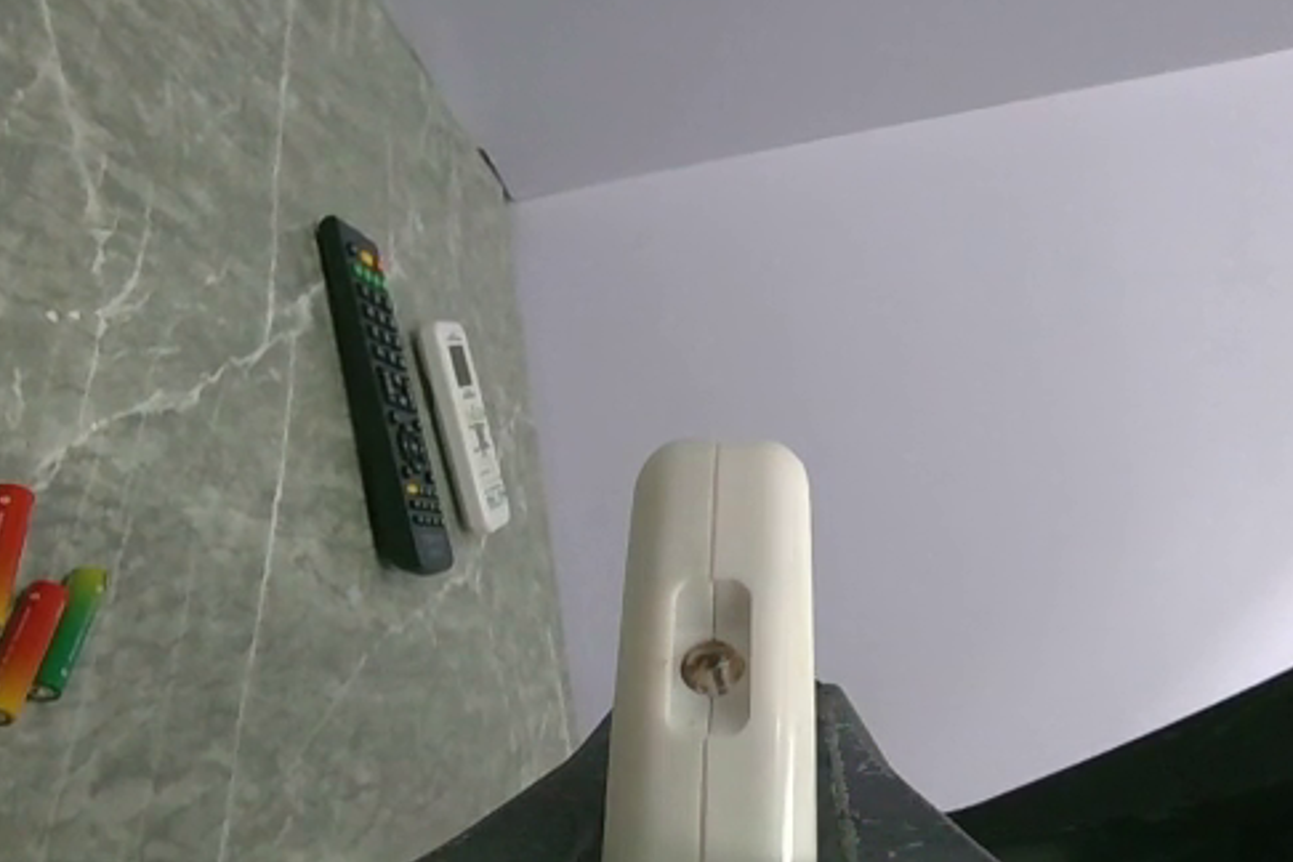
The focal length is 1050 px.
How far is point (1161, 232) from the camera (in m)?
0.904
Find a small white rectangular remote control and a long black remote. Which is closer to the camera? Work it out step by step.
Small white rectangular remote control: at (448, 357), depth ≈ 63.0 cm
Long black remote: at (405, 514), depth ≈ 51.9 cm
Compare the depths: 51.9 < 63.0
Closer: long black remote
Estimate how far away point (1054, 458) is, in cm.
88.2
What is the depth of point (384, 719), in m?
0.504
